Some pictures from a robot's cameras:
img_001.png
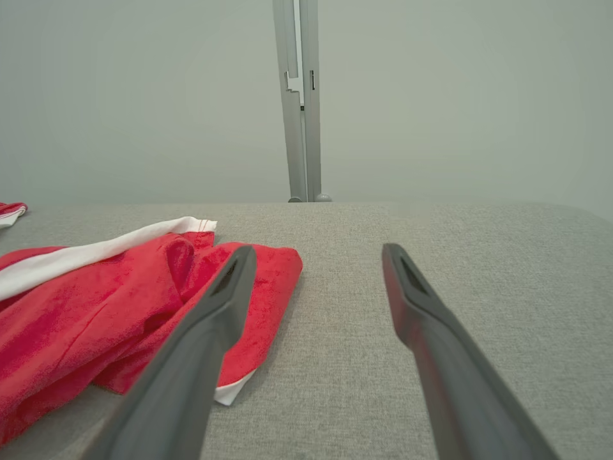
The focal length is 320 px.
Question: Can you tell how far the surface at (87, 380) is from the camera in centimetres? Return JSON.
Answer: {"value_cm": 18}

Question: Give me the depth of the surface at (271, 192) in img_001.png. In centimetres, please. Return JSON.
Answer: {"value_cm": 74}

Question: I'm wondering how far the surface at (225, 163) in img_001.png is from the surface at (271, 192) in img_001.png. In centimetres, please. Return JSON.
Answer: {"value_cm": 12}

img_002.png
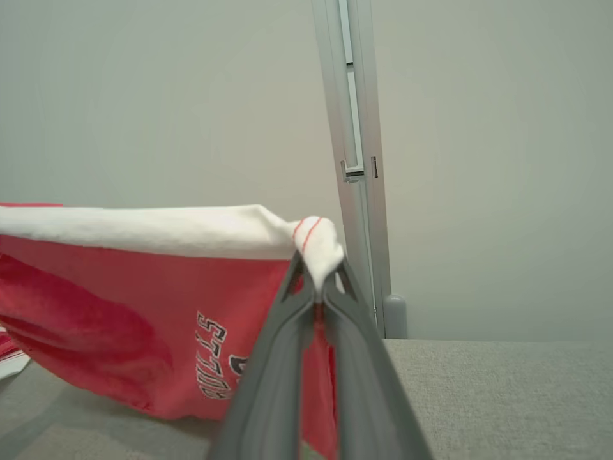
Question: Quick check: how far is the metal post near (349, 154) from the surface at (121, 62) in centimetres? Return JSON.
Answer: {"value_cm": 43}

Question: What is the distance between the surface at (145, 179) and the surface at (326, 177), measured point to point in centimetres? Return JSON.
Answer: {"value_cm": 37}

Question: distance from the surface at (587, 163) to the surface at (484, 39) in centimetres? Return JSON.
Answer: {"value_cm": 22}

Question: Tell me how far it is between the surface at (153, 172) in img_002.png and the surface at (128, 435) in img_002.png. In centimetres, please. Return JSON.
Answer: {"value_cm": 49}

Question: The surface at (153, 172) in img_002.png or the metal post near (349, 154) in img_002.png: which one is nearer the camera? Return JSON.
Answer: {"value": "metal post near (349, 154) in img_002.png"}

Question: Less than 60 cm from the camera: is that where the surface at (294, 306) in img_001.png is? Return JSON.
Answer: {"value": true}

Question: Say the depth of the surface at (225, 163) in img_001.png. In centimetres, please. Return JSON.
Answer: {"value_cm": 71}

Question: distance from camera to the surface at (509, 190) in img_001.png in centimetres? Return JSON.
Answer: {"value_cm": 68}

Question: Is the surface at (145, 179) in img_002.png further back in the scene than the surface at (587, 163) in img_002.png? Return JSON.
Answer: {"value": true}

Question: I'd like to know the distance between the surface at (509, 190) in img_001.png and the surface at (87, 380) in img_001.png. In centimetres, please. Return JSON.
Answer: {"value_cm": 78}

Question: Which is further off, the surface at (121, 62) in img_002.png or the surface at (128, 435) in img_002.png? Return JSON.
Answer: {"value": "surface at (121, 62) in img_002.png"}

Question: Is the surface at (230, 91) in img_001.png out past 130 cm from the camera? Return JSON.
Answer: {"value": false}

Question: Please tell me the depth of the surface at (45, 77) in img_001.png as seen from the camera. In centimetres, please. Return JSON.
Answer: {"value_cm": 64}

